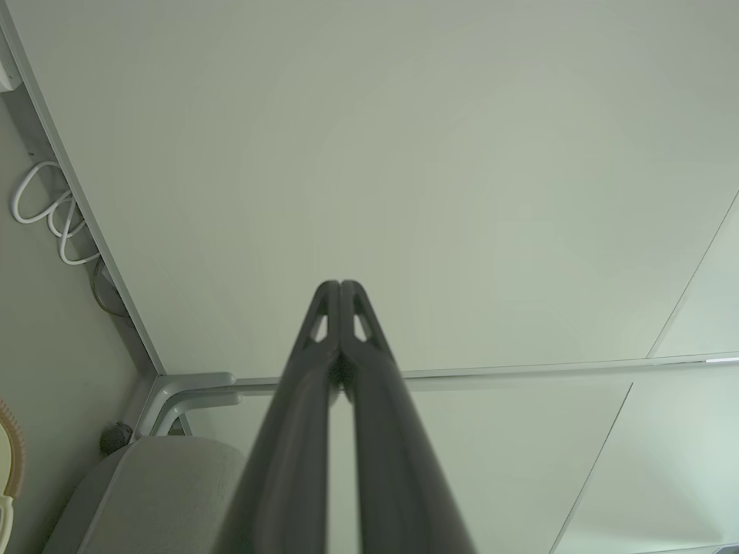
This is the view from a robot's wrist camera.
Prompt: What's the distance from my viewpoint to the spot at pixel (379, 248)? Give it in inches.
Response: That's 28.0 in.

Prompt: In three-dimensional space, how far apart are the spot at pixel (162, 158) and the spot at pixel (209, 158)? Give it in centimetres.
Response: I'd say 7.6 cm.

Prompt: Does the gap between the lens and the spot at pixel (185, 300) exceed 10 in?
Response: Yes

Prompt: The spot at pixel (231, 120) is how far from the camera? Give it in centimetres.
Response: Around 55.9 cm.

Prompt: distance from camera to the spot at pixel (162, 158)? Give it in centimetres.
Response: Somewhere near 58.3 cm.

